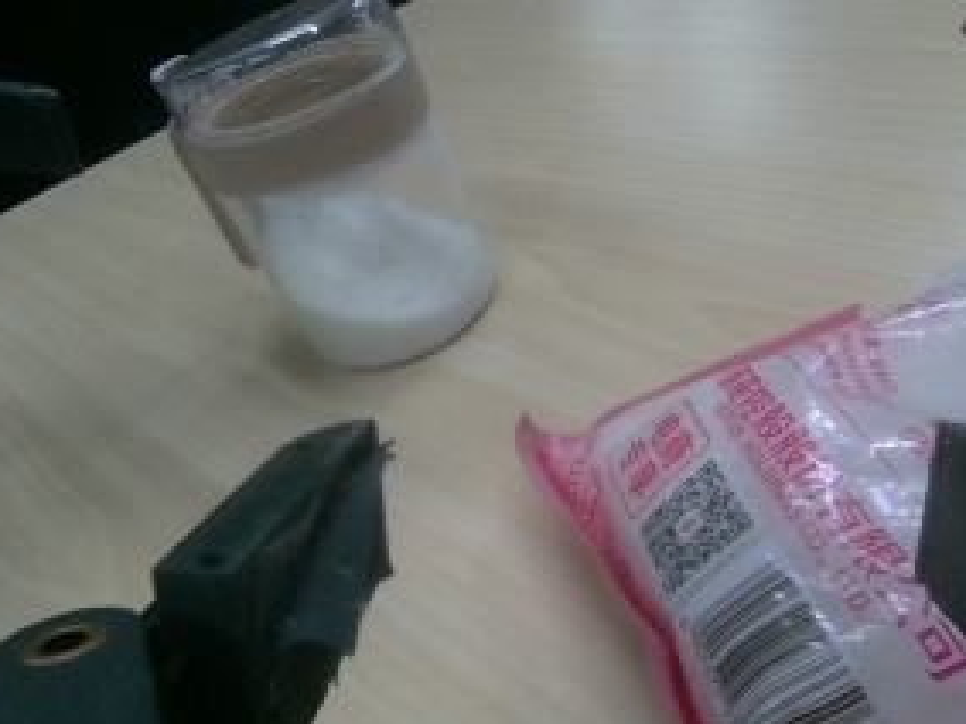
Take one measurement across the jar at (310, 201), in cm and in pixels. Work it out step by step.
Actual size ≈ 8.1 cm
Endpoints: (230, 238), (441, 141)
Apparent size = √((441 − 230)² + (238 − 141)²) = 232 px
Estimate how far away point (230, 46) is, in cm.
25.0
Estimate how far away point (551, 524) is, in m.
0.21
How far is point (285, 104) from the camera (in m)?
0.25
